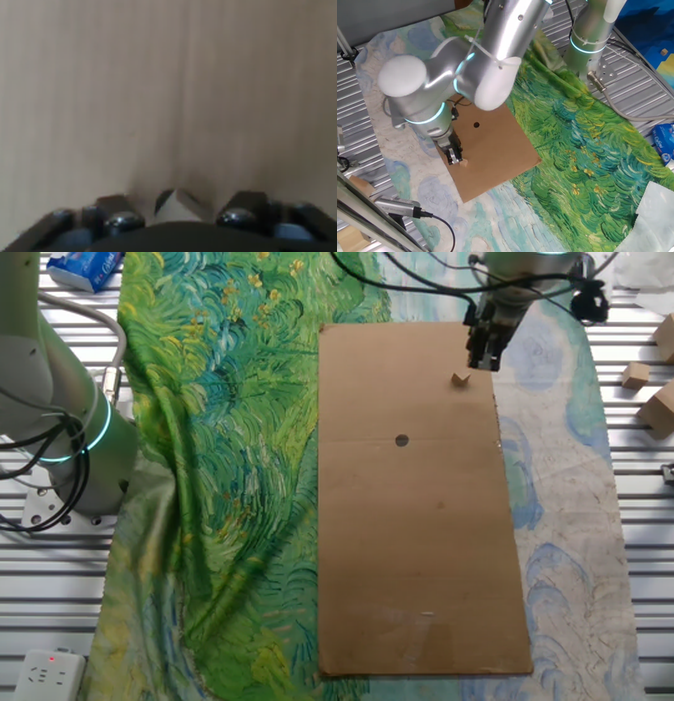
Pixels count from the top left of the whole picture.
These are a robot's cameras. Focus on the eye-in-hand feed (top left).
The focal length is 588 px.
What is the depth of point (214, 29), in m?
0.265
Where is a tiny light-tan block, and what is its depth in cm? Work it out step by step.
Location: (185, 200)
Opposite edges: (155, 207), (206, 205)
Apparent size = sqrt((206 - 155)^2 + (207 - 205)^2) = 51 px
Physical size ≈ 2.3 cm
Depth = focal length * physical size / apparent size = 588 * 2.3 / 51 = 26.5 cm
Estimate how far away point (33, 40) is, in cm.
26.9
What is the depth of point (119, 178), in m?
0.269
